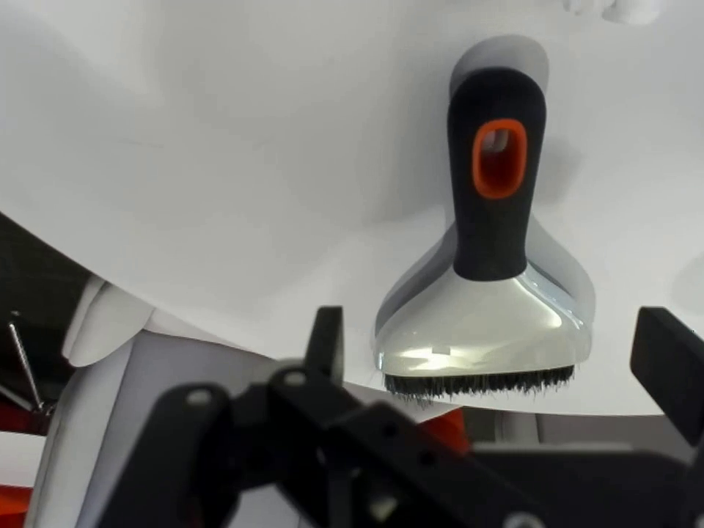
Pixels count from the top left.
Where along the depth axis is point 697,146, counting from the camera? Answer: Close to 23.3 cm.
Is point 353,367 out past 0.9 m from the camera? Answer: No
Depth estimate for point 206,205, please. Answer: Point 206,205 sits about 27.0 cm away.
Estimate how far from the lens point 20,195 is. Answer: 26.3 cm from the camera.
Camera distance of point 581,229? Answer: Point 581,229 sits about 28.3 cm away.
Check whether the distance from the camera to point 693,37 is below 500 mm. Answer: Yes
